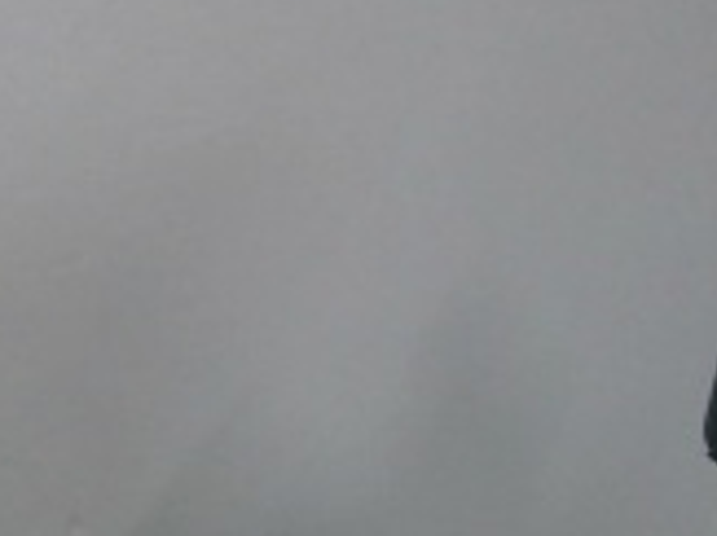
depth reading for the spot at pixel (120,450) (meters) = 0.146
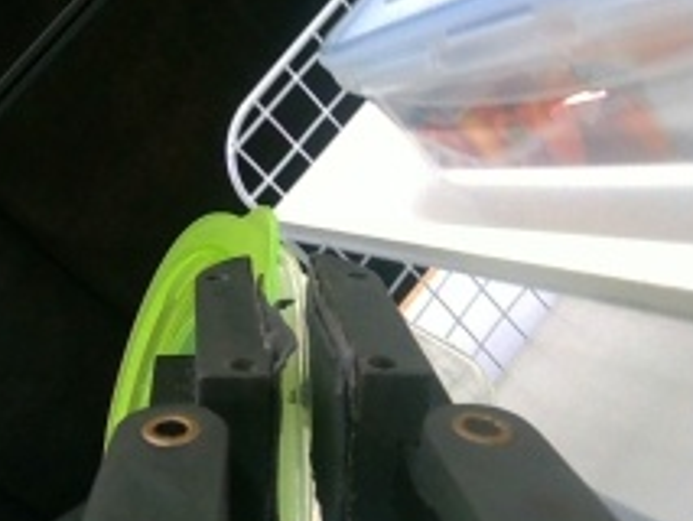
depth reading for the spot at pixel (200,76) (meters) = 1.249
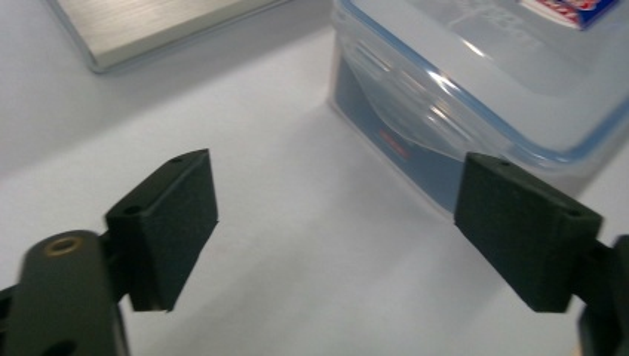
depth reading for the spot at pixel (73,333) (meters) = 0.048
